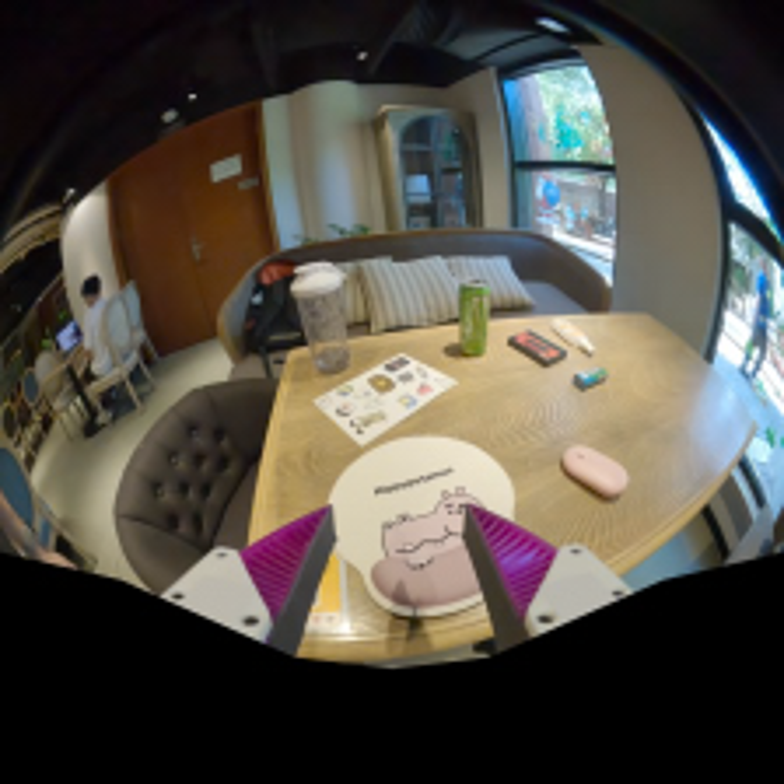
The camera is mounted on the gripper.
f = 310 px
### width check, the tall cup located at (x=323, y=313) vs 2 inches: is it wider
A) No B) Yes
B

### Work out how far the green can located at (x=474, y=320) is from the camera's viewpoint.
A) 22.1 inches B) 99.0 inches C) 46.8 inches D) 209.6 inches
A

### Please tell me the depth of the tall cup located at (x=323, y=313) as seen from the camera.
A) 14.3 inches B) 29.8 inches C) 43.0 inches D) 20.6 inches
D

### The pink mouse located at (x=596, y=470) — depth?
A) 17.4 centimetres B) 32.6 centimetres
B

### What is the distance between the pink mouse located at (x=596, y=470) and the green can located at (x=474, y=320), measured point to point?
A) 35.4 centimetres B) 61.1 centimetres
A

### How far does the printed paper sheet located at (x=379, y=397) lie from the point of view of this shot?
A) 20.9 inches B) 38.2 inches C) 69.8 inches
A

